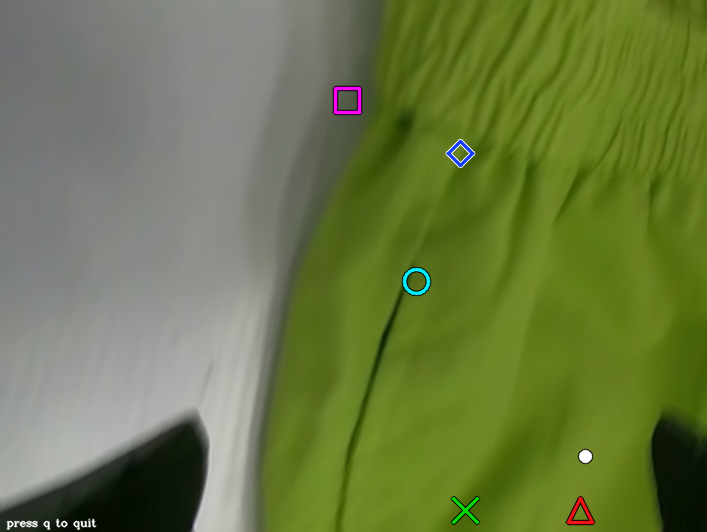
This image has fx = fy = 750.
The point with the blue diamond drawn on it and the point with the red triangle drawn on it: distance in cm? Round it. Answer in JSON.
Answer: {"value_cm": 13}
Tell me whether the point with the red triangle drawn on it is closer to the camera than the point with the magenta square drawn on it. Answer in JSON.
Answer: {"value": false}
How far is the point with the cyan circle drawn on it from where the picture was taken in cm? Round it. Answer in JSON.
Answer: {"value_cm": 21}
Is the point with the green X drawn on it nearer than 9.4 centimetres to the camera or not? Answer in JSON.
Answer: {"value": false}
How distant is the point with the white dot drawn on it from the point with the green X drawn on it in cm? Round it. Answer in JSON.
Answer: {"value_cm": 4}
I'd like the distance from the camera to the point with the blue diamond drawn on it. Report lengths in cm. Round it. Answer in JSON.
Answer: {"value_cm": 21}
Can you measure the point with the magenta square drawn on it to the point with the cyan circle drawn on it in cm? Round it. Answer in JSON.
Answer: {"value_cm": 5}
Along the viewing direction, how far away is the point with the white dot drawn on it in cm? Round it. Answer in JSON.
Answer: {"value_cm": 24}
